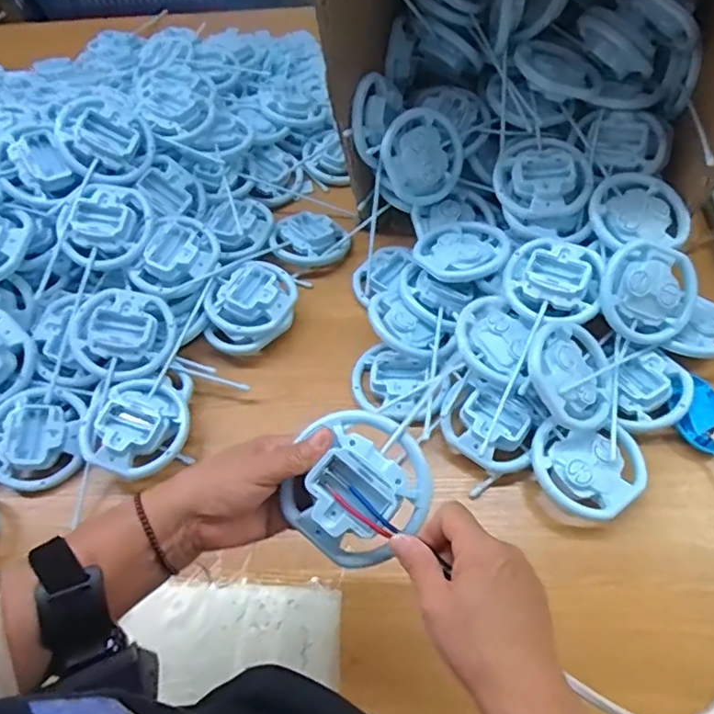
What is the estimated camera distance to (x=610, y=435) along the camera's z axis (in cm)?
53.0

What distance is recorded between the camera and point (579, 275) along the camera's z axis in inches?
21.71

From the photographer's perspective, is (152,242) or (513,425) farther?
(152,242)

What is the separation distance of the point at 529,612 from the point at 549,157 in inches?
18.40

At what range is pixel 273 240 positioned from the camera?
72.1 centimetres

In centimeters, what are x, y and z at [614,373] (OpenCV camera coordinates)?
(25.2, 1.6, 54.7)

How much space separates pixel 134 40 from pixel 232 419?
0.812 m

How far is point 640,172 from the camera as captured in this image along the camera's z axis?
0.605 m

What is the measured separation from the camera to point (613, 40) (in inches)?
23.38

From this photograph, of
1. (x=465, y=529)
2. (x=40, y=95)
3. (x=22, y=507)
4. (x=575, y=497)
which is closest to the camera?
(x=465, y=529)

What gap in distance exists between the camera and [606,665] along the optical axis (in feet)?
1.490

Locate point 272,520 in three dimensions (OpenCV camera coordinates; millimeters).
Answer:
(-59, 115, 406)

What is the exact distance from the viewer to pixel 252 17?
1093 mm

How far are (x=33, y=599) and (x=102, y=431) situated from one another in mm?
249

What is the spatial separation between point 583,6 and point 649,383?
0.430 m

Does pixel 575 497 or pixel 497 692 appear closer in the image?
pixel 497 692

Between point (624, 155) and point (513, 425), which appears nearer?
point (513, 425)

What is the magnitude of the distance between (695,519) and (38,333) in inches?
27.11

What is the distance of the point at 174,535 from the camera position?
37.1 centimetres

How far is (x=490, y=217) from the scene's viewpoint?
68.5cm

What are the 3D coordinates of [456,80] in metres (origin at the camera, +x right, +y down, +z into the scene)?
(0.126, -0.351, 0.697)

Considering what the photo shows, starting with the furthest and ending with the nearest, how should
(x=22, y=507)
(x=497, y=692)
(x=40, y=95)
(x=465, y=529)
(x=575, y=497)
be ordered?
(x=40, y=95) > (x=22, y=507) > (x=575, y=497) > (x=465, y=529) > (x=497, y=692)

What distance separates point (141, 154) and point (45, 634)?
1.750 ft
